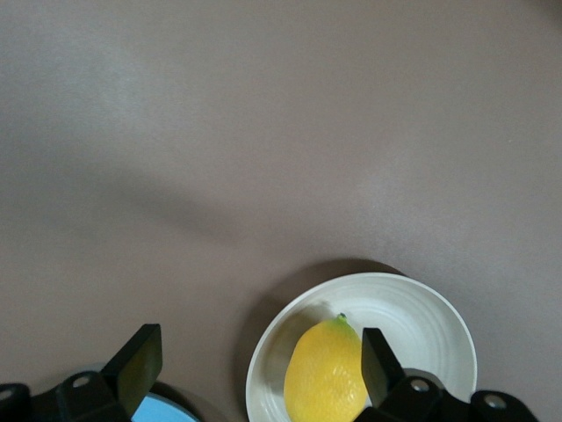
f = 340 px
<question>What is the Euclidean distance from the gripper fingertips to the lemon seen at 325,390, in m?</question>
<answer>0.10 m</answer>
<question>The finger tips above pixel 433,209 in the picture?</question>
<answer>no</answer>
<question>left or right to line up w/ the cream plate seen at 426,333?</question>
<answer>right</answer>
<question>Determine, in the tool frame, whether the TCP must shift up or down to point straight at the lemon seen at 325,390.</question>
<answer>down</answer>
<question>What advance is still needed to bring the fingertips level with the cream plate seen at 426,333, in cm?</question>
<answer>13 cm</answer>
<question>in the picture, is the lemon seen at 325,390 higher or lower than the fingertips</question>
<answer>lower</answer>
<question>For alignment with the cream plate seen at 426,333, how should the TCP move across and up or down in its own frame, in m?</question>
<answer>0.13 m to the right; 0.05 m down</answer>
